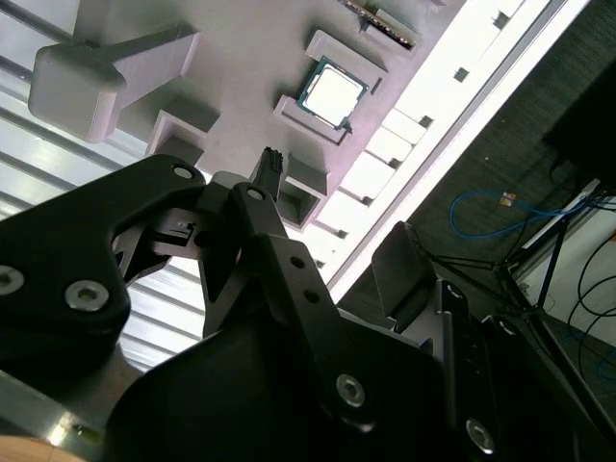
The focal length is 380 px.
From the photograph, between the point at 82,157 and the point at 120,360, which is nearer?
the point at 120,360

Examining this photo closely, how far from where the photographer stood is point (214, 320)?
10.3cm

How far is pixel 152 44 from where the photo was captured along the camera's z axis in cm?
19.4

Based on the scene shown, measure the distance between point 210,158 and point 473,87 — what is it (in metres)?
0.21

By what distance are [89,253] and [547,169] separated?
1.41 meters

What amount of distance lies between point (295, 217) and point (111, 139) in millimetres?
162

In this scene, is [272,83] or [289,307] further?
[272,83]

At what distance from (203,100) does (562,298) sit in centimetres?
147.0

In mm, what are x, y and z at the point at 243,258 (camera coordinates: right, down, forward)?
(-17, 8, 99)

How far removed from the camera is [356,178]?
31.8 centimetres

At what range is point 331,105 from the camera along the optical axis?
26.6 cm

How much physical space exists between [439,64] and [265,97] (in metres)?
0.13

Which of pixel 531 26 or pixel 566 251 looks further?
pixel 566 251

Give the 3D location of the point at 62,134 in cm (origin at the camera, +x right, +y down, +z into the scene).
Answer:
(-19.8, -7.6, 30.5)

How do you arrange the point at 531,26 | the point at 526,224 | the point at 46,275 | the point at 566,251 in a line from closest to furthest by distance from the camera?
1. the point at 46,275
2. the point at 531,26
3. the point at 566,251
4. the point at 526,224

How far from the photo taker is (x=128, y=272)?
0.10 meters

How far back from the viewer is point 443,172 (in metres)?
0.31

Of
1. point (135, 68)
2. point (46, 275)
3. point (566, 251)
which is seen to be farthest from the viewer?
point (566, 251)

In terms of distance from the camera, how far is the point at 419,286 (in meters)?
0.13

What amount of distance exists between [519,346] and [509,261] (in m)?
1.33

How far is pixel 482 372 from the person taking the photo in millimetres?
86

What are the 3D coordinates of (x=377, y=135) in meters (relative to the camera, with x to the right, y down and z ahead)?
(0.055, -0.072, 0.298)

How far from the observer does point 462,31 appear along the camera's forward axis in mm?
258
